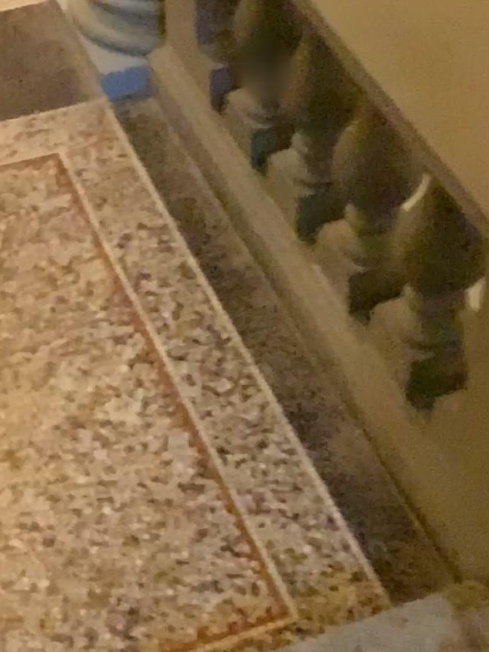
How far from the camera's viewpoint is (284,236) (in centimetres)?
304

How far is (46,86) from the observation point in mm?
3671

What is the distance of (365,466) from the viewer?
2668mm

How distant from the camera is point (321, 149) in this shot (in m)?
2.90

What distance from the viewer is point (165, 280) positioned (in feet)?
10.2

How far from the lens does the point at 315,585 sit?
2462mm

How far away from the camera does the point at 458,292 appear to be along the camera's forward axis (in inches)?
96.8

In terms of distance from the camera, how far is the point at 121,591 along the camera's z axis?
97.9 inches
